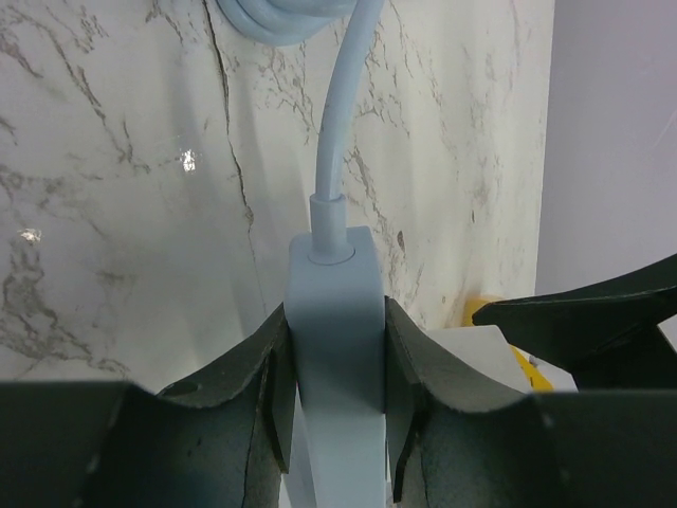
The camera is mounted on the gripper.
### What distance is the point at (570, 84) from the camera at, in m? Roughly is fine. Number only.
0.56

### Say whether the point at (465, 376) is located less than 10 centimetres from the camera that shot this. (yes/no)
Yes

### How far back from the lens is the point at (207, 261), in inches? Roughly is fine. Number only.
6

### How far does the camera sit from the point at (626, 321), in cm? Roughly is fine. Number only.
20

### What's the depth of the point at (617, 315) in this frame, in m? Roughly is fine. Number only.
0.20

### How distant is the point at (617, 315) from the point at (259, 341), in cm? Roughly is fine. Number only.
18

